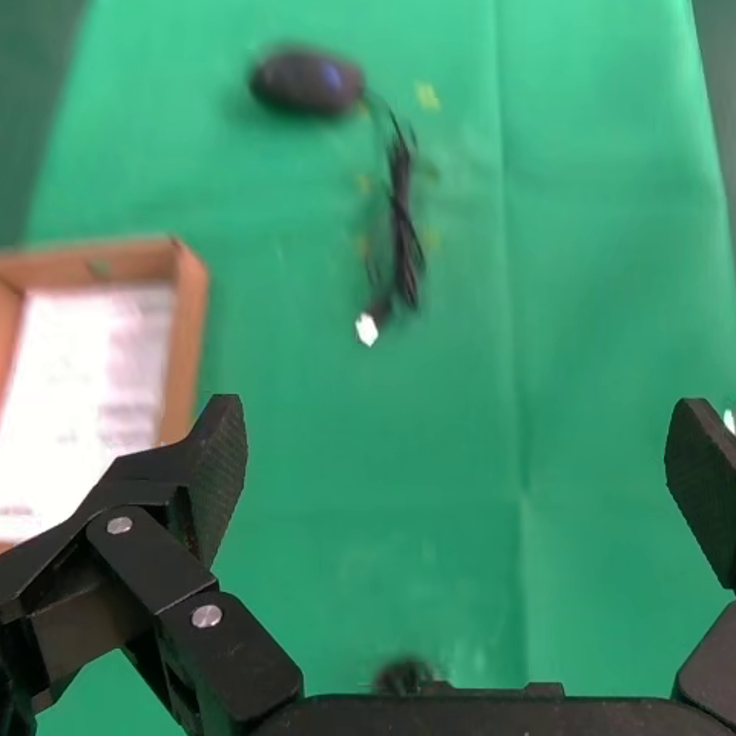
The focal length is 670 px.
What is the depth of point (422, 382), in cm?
46.0
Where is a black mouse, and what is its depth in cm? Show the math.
Pixel: (307, 80)
Edges: (254, 74), (364, 87)
Size in the image = √((364 - 254)² + (87 - 74)²) = 111 px
Real size ≈ 9.4 cm
Distance from the camera = focal length · real size / size in the image = 670 · 9.4 / 111 = 56.7 cm
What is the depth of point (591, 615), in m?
0.392
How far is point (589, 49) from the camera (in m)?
0.532
